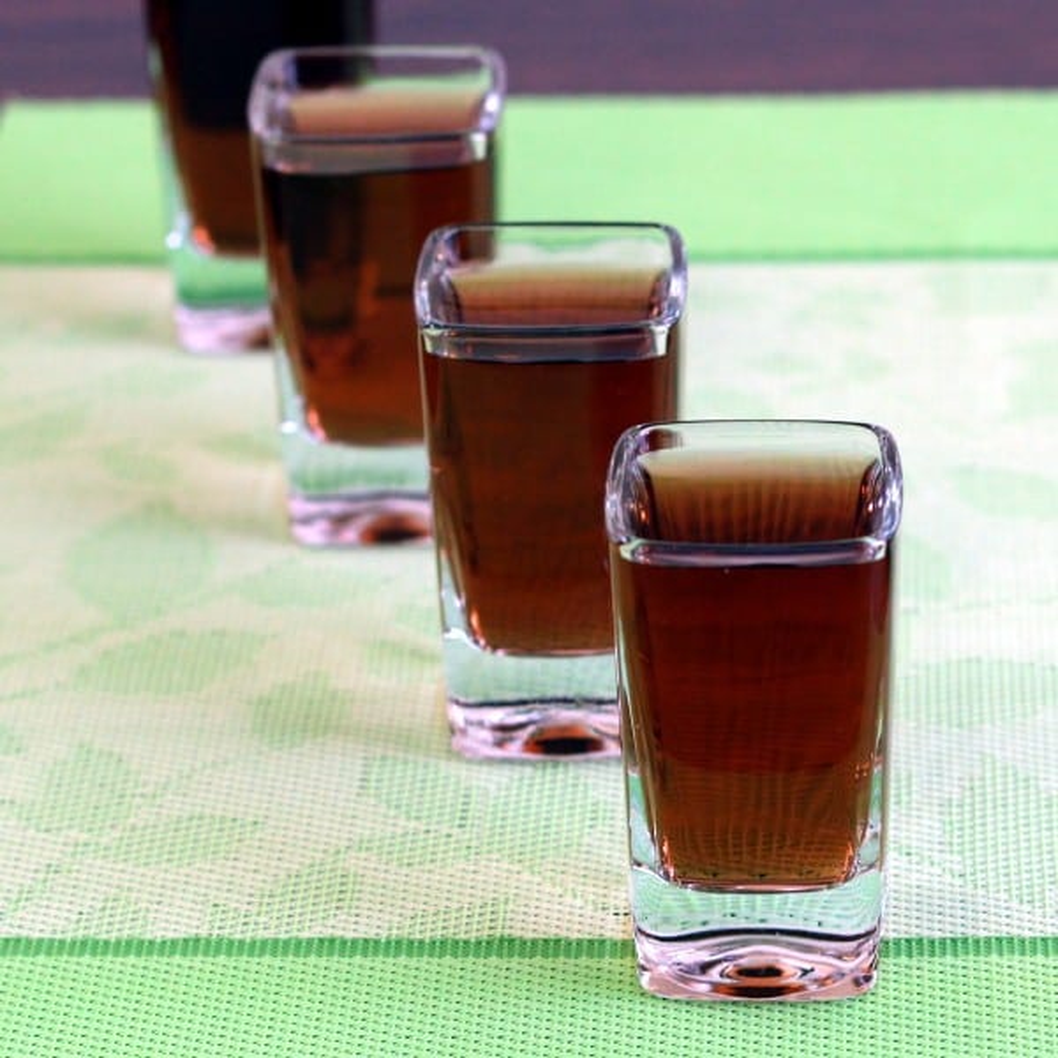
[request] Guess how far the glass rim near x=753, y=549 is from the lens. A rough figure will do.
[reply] Roughly 48 centimeters.
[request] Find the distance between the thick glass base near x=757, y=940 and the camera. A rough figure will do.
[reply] Roughly 51 centimeters.
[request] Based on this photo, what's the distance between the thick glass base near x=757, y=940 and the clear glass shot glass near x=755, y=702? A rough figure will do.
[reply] Roughly 4 centimeters.
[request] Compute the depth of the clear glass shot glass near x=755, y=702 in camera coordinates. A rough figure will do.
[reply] Roughly 49 centimeters.
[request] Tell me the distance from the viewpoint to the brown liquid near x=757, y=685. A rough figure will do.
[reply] Roughly 49 centimeters.
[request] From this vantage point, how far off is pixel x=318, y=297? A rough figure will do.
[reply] Roughly 64 centimeters.
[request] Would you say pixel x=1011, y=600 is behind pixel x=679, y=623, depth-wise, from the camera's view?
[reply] Yes.
